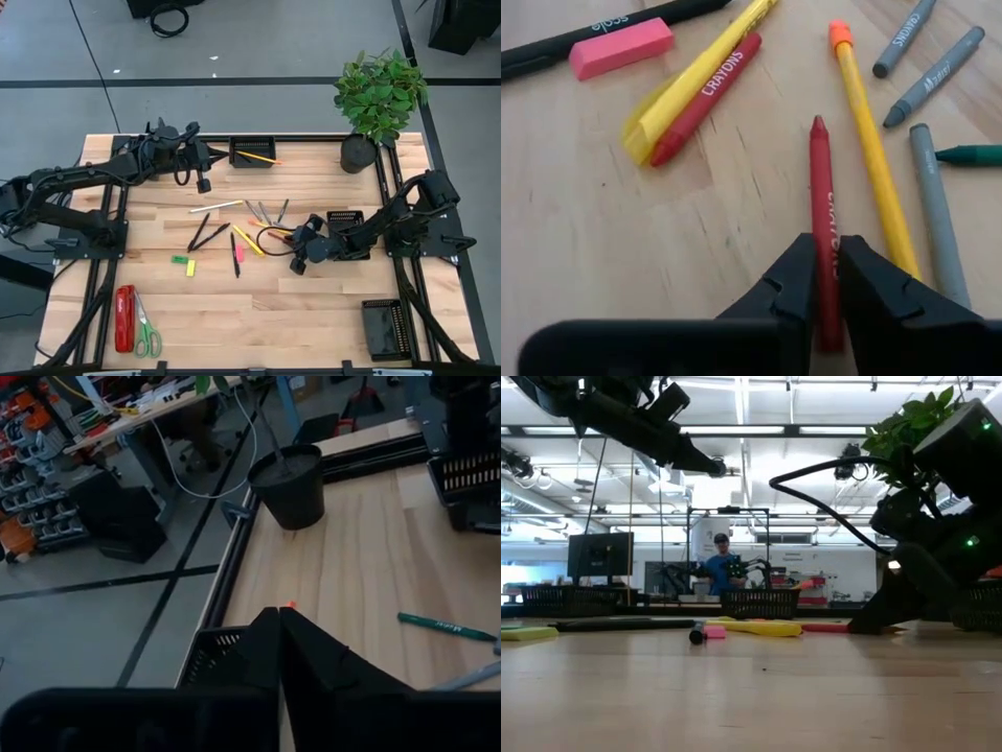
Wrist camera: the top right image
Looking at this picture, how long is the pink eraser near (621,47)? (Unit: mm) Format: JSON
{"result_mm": 49}
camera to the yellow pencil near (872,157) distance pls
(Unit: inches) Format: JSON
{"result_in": 5.0}
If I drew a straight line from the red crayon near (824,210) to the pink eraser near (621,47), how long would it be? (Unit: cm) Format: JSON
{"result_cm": 12.7}
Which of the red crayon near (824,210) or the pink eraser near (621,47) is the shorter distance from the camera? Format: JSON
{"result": "red crayon"}
